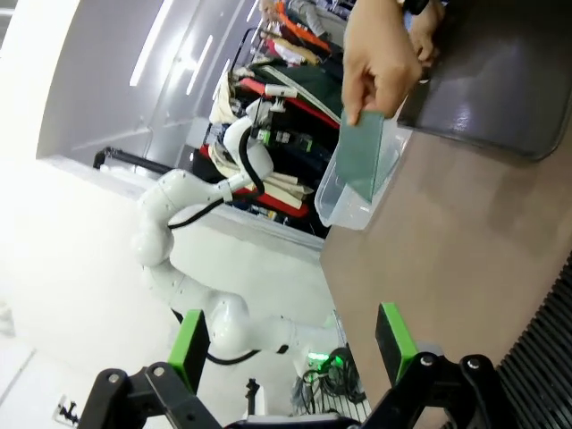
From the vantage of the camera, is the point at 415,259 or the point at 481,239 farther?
the point at 415,259

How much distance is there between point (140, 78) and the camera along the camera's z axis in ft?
9.646

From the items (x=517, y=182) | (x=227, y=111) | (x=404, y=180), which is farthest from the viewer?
(x=227, y=111)

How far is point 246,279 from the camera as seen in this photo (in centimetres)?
202.4

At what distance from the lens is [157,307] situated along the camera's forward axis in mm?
2069

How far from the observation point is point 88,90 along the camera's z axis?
2.033 meters

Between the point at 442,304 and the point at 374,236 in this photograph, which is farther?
the point at 374,236

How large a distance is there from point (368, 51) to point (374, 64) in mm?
16

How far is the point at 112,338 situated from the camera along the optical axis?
2132 millimetres

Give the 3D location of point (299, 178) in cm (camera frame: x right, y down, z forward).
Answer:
(8.3, -27.4, 202.0)

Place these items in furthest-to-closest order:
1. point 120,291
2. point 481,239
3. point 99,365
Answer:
point 99,365
point 120,291
point 481,239

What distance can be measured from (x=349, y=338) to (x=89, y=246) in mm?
1917

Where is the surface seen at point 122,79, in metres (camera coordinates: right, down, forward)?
(-1.533, -1.329, 2.553)

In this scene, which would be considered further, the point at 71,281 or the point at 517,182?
the point at 71,281

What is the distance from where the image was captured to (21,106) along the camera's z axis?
152.6cm

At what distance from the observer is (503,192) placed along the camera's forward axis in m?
0.369

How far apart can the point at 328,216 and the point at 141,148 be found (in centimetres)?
377.0

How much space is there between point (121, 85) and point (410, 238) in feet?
9.782

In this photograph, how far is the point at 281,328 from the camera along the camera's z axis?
943 mm

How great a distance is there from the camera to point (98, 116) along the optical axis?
94.72 inches

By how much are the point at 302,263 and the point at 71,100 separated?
2.021m

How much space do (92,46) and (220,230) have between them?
1.655 m

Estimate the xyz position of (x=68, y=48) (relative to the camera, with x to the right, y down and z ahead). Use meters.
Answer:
(-1.401, -1.112, 1.515)
